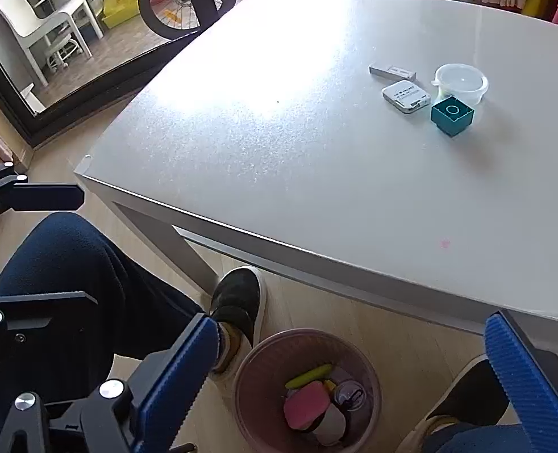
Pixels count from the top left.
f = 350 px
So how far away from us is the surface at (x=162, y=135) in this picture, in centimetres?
43.1 cm.
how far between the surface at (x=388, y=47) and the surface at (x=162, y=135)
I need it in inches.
12.8 in.
